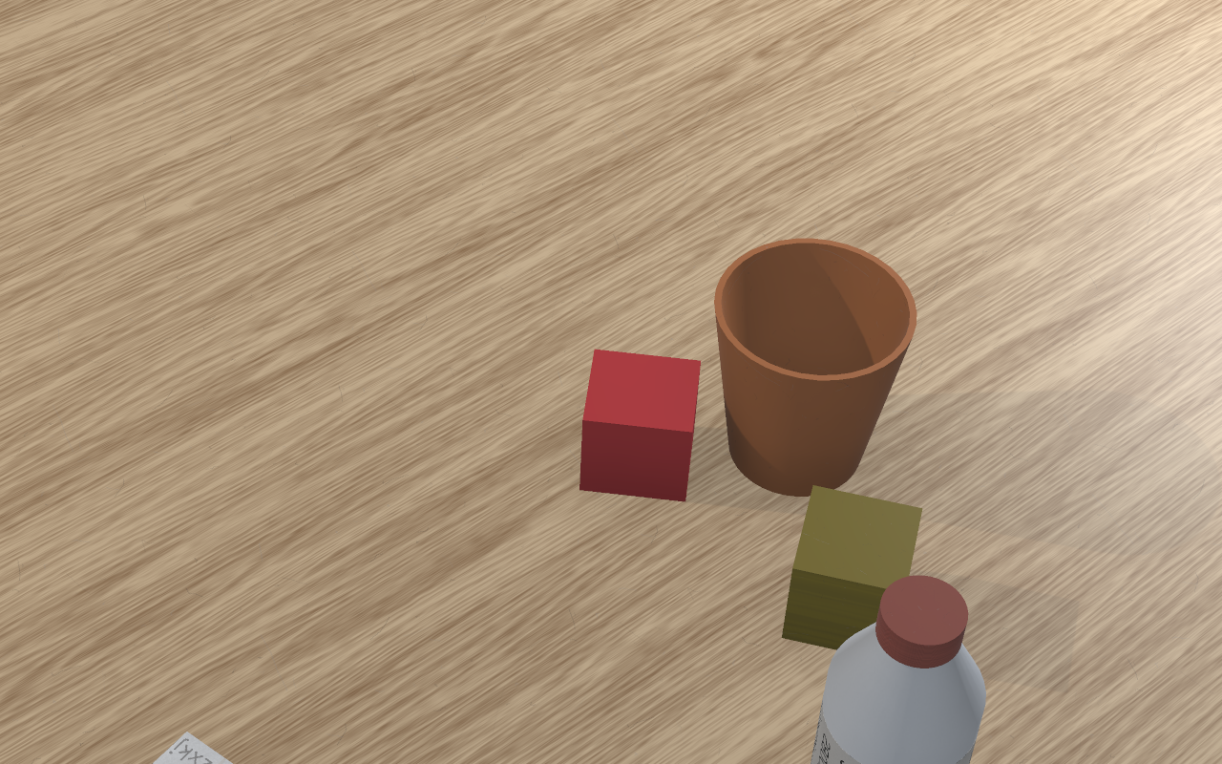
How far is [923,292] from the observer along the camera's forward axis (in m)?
1.069

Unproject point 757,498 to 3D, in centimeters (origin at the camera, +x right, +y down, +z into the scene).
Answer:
(6.5, 5.2, 97.4)

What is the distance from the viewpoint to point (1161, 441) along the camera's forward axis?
1.007 m

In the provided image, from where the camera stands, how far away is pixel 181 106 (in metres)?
1.144

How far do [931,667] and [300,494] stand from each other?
1.082ft

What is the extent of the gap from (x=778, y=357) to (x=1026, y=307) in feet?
0.473

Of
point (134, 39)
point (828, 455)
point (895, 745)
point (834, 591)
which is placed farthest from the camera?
point (134, 39)

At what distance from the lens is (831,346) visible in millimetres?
990

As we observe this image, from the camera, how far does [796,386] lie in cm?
90.9

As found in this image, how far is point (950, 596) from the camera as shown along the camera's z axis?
75.5cm

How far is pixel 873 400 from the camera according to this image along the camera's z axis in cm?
93.0

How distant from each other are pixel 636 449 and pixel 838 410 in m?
0.090

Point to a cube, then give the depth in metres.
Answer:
(846, 564), 0.890 metres

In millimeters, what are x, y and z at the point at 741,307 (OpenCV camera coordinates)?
(57, -33, 964)

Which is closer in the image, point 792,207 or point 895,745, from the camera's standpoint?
point 895,745

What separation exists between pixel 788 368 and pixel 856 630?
0.146 meters

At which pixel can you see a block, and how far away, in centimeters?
(639, 425), 93.9 centimeters

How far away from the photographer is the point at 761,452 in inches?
37.67

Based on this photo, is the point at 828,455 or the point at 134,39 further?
the point at 134,39
